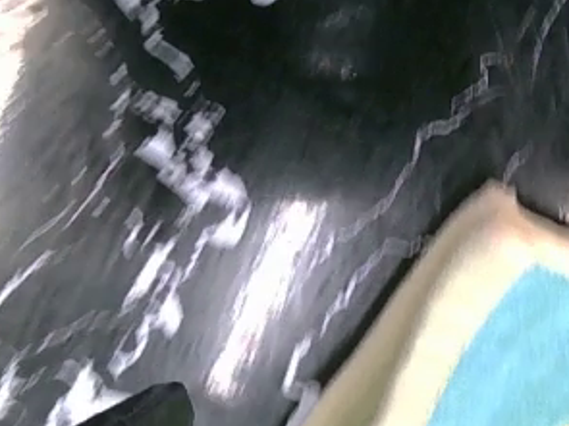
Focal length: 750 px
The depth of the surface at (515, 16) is 17.3 cm.
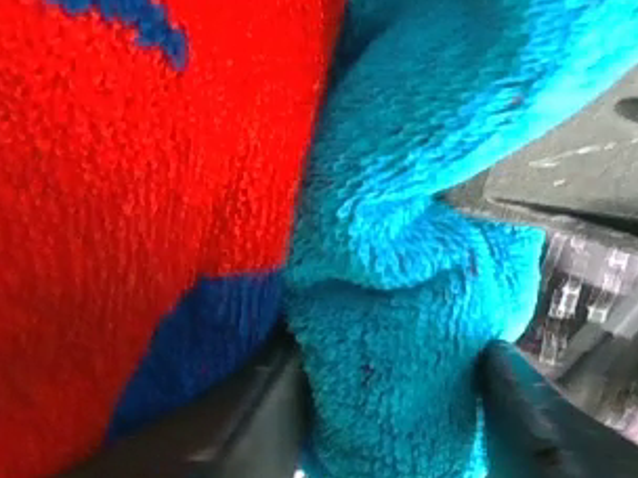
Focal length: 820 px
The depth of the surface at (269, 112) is 11.3 cm.
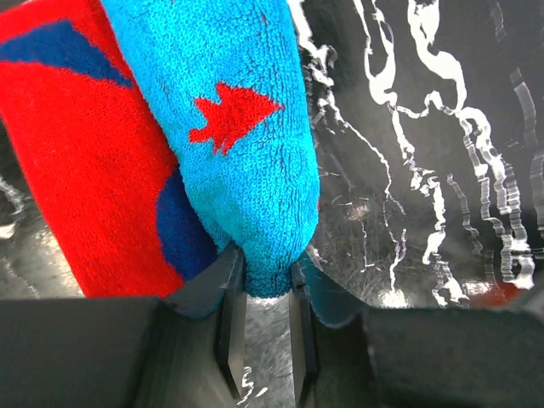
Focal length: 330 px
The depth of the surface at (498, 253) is 22.7 cm.
